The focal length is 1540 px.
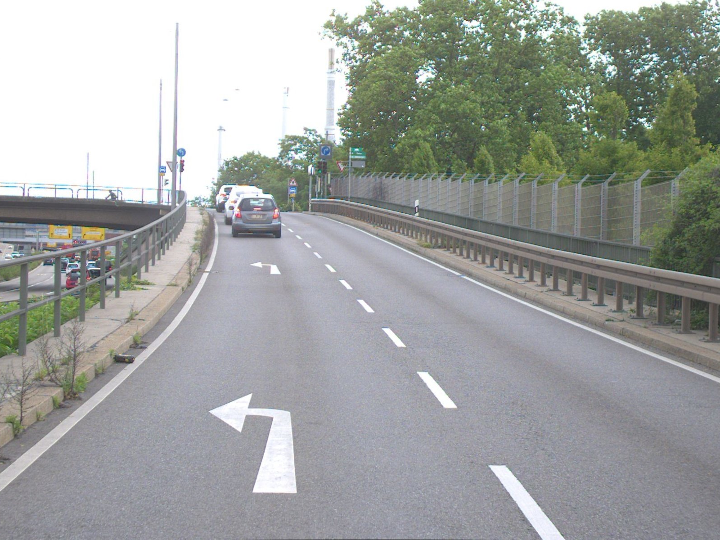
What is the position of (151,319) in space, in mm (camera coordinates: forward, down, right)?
(21363, 685, -2890)

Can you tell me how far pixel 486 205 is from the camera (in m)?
47.2

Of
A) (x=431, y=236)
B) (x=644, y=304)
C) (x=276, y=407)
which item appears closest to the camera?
(x=276, y=407)

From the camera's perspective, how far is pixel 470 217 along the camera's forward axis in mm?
48465

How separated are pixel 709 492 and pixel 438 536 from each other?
7.43 ft

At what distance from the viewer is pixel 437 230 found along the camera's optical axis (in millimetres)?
52548

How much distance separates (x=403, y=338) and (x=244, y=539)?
12937 millimetres

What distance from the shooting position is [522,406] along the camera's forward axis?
1361 cm

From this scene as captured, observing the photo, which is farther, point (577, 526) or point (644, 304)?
point (644, 304)

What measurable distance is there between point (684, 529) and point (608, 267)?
59.8 feet

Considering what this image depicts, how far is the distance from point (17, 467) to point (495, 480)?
300cm

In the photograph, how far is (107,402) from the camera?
13100 millimetres

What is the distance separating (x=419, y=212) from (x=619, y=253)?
3371 cm

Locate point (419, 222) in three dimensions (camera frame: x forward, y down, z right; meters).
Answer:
(57.67, -1.74, 2.23)

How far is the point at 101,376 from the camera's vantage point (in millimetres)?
14397

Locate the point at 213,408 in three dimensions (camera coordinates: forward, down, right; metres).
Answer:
(13.05, 1.17, -1.24)

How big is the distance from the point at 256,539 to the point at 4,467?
2.50m

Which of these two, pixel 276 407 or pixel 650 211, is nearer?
pixel 276 407

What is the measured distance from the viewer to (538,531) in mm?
8102

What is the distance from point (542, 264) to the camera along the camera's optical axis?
3628 centimetres

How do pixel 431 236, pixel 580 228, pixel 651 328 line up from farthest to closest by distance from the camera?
1. pixel 431 236
2. pixel 580 228
3. pixel 651 328

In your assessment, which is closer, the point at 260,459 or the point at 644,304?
the point at 260,459

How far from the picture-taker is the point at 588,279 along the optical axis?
31.2 meters
